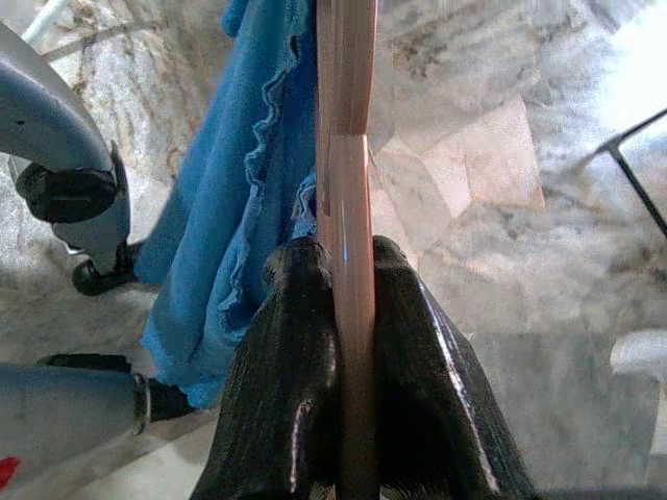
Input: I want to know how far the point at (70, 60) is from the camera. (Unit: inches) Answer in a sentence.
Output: The point at (70, 60) is at a depth of 34.5 in.
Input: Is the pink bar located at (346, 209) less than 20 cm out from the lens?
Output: yes
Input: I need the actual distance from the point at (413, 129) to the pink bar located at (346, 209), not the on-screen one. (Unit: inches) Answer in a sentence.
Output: The distance from the point at (413, 129) to the pink bar located at (346, 209) is 39.3 in.
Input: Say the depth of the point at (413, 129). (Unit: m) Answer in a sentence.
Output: Relative to the camera, the point at (413, 129) sits at a depth of 1.009 m.
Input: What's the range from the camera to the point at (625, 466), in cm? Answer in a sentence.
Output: From where the picture was taken, the point at (625, 466) is about 86.2 cm away.
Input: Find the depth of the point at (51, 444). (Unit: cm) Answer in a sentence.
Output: The distance from the camera to the point at (51, 444) is 27.0 cm.
